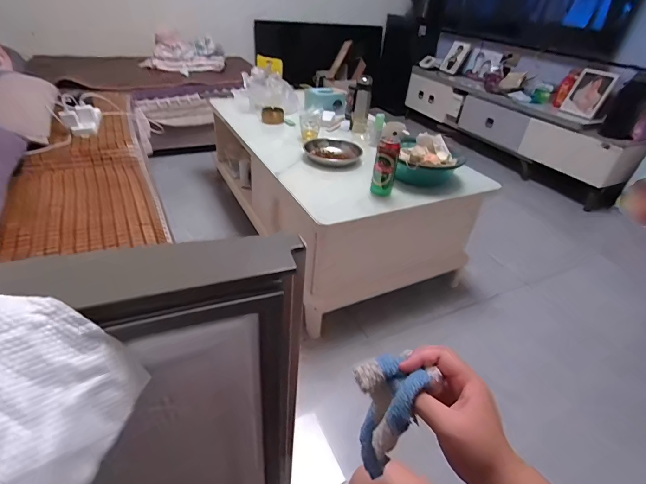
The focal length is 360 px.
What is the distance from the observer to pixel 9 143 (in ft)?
3.289

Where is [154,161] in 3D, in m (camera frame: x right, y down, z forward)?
(-1.019, -0.489, 2.144)

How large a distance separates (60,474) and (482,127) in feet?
9.524

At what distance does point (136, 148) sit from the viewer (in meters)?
1.235

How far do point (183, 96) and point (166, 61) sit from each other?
0.486 meters

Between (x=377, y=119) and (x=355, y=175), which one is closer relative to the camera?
(x=355, y=175)

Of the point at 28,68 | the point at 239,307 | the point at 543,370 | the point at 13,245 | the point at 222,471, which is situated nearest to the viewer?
the point at 239,307

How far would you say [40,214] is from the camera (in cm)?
87.9

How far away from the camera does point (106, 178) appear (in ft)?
3.533

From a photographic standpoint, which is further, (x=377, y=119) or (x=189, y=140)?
(x=189, y=140)

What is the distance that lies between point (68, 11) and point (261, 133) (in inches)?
62.81

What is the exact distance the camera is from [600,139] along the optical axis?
1.916 metres

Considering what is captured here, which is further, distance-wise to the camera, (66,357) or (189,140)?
(189,140)

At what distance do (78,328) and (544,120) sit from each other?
9.082 ft

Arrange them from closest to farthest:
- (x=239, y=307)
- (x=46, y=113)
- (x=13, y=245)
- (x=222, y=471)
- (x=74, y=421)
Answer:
1. (x=74, y=421)
2. (x=239, y=307)
3. (x=222, y=471)
4. (x=13, y=245)
5. (x=46, y=113)

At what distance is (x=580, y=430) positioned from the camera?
5.157 feet

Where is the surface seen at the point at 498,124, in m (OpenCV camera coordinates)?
(1.214, -0.812, 2.461)

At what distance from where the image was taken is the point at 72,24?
214.9 cm

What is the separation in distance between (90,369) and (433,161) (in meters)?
1.013

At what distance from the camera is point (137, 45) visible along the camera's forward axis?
2.289 meters

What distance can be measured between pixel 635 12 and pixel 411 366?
2744 mm

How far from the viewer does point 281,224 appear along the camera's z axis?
1.139m

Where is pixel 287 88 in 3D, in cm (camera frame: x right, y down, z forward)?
(-15.4, -66.6, 154.3)
